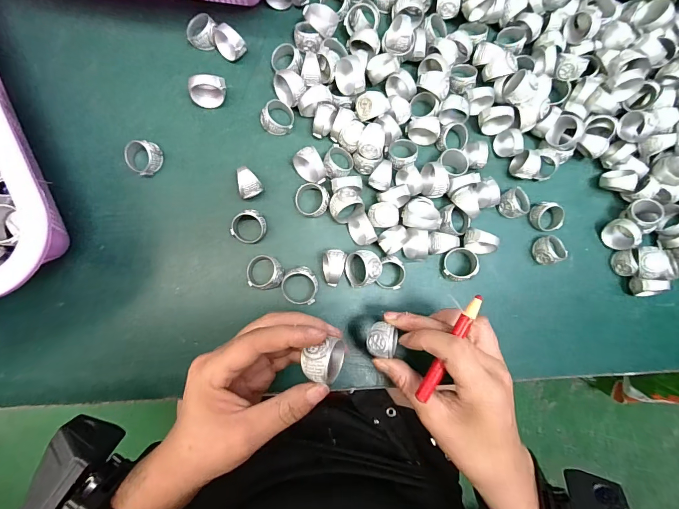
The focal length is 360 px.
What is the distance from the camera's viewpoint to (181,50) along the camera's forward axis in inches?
11.59

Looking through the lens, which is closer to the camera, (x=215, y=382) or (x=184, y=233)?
(x=215, y=382)

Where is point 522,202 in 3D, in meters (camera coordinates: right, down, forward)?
(0.158, -0.045, 0.307)

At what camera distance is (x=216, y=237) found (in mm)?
282

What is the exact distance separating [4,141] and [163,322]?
0.15m

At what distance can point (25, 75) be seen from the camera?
27.9cm

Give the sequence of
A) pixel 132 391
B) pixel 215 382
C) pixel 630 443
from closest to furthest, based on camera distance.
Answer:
pixel 215 382
pixel 132 391
pixel 630 443

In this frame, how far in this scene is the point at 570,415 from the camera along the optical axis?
40.90 inches

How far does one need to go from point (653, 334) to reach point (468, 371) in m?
0.22

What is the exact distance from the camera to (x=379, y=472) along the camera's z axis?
1.140 ft

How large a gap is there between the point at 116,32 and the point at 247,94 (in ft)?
0.39

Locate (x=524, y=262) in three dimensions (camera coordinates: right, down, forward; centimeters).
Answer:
(16.0, 0.7, 30.8)

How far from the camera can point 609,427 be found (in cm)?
101.7

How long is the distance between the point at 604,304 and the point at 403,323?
199mm

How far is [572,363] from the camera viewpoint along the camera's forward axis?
30.3cm

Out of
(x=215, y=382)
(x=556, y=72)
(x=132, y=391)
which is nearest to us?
(x=215, y=382)

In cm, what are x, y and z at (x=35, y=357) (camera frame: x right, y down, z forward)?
(-22.3, 7.5, 26.1)

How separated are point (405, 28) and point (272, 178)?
0.15m

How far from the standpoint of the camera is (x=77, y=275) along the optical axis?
0.27 m

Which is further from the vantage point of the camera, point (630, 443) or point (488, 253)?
point (630, 443)

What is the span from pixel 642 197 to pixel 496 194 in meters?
0.13

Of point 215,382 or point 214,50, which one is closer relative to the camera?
point 215,382

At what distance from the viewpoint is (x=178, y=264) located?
0.28 meters
